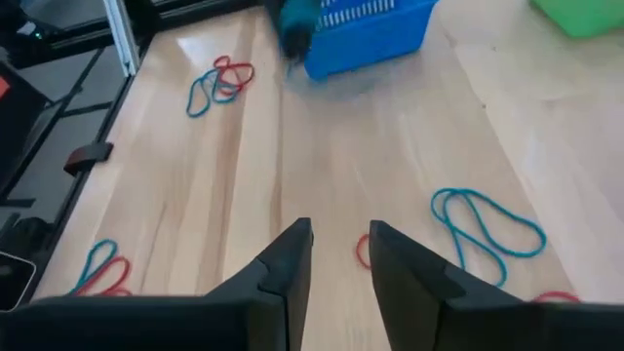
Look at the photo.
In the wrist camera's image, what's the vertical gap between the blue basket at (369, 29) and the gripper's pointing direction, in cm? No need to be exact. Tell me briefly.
Go 8 cm up.
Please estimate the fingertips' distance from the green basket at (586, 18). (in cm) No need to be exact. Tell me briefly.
I estimate 33 cm.
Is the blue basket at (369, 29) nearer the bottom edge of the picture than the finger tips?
No.
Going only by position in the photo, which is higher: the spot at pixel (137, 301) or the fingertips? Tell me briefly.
The fingertips are higher in the photo.
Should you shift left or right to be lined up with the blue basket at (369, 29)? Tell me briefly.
I'd say right.
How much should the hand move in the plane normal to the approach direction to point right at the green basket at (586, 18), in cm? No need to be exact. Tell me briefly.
Shift 24 cm right and 9 cm up.
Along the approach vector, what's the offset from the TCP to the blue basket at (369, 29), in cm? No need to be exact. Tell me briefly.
Close to 24 cm.
